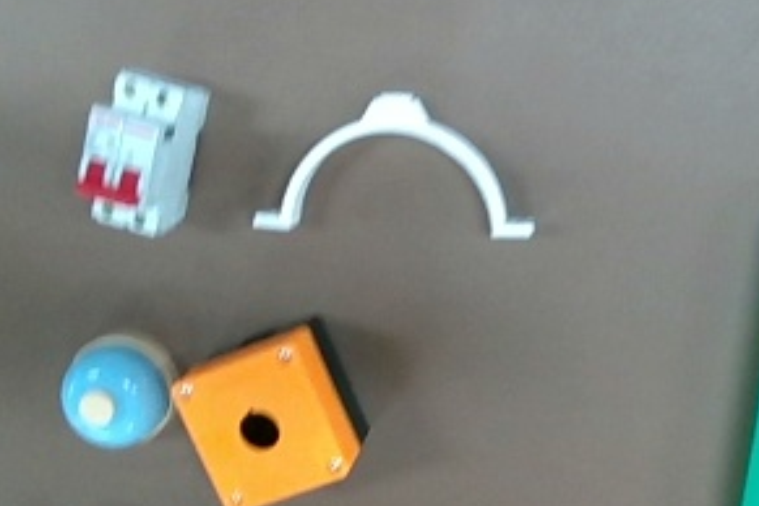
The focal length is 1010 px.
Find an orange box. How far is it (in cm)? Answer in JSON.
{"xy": [269, 410], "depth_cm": 52.5}
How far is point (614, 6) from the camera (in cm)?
53.1
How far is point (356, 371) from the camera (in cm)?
58.6
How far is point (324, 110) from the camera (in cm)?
55.3
